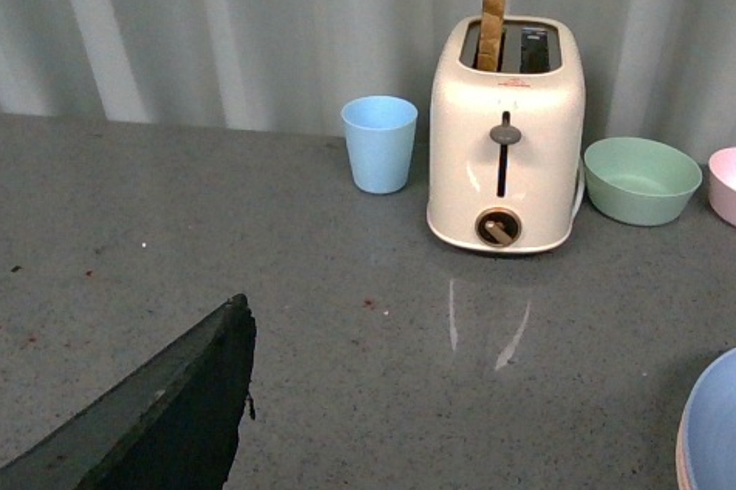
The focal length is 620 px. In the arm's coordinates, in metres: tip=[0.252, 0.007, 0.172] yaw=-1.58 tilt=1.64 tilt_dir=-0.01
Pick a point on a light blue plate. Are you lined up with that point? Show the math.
Light blue plate: at (721, 461)
Spot straight below the gripper: below the picture
Offset right in the picture ≈ 0.167 m
Offset up in the picture ≈ 0.187 m
Picture right, in the arm's axes = (cos(yaw), sin(yaw)) = (cos(-1.58), sin(-1.58)) = (-0.009, -1.000)
Picture up, in the arm's axes = (-sin(yaw), cos(yaw)) = (1.000, -0.009)
Move = offset right * picture right + offset up * picture up = 0.167 * (-0.009, -1.000) + 0.187 * (1.000, -0.009) = (0.185, -0.169) m
Goal = tip + move = (0.252, 0.007) + (0.185, -0.169) = (0.437, -0.162) m
Distance to move = sqrt(0.185^2 + (-0.169)^2) = 0.251 m
Lined up (within 0.02 m)? 0.251 >= 0.02, so no
